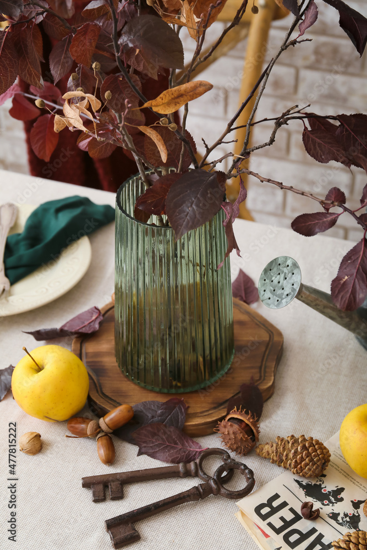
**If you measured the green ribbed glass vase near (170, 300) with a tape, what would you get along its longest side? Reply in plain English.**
The span of the green ribbed glass vase near (170, 300) along its longest direction is 21.7 cm.

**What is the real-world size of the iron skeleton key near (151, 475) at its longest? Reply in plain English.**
Judging from the image, the iron skeleton key near (151, 475) is about 14.0 cm long.

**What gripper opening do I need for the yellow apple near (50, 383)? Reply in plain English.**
In reality, the yellow apple near (50, 383) is 7.5 cm wide.

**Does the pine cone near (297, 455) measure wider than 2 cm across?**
yes

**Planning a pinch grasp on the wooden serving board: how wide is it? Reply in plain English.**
The real width of the wooden serving board is roughly 20.0 cm.

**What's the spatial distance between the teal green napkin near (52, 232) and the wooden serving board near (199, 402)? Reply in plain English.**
The straight-line distance between the teal green napkin near (52, 232) and the wooden serving board near (199, 402) is 33.1 cm.

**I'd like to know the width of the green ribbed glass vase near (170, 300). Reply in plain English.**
Measured across, the green ribbed glass vase near (170, 300) comes to 11.4 cm.

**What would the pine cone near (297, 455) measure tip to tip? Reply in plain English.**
Measured along its longest side, the pine cone near (297, 455) is about 6.9 cm.

